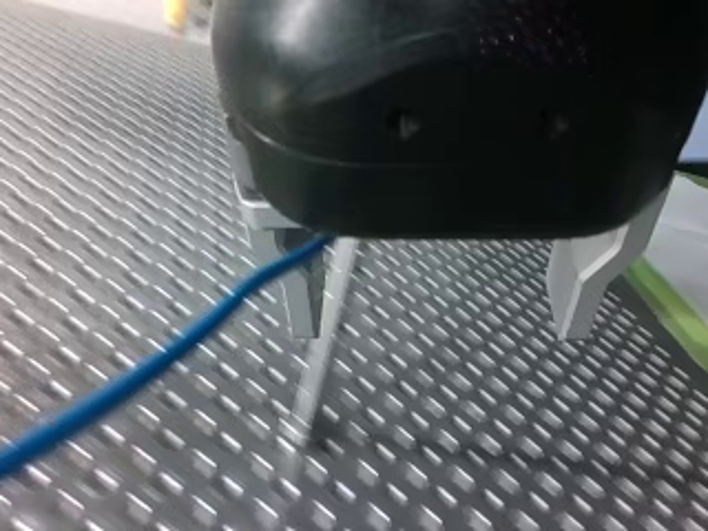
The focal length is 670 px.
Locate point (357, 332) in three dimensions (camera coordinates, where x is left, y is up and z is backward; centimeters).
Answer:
(-0.2, -3.4, -33.3)

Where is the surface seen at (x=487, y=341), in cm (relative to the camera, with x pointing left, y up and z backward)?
(-7.2, -4.1, -35.8)

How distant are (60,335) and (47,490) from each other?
79 millimetres

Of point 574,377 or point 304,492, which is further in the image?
point 574,377

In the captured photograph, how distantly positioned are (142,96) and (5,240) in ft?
0.81

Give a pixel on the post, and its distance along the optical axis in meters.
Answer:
[317,359], 0.246 meters

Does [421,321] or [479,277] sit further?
[479,277]

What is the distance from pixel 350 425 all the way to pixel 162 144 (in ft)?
0.92

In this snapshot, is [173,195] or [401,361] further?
[173,195]

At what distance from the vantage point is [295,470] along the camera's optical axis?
24.6 centimetres

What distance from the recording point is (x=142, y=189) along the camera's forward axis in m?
0.41

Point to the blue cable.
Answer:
(122, 388)

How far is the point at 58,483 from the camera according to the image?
218mm

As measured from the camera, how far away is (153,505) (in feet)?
0.72

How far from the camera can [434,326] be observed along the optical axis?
0.36 meters

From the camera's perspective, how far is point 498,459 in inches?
10.98

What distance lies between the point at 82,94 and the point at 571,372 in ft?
1.30

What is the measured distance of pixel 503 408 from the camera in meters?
0.31

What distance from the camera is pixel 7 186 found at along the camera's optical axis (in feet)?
1.21
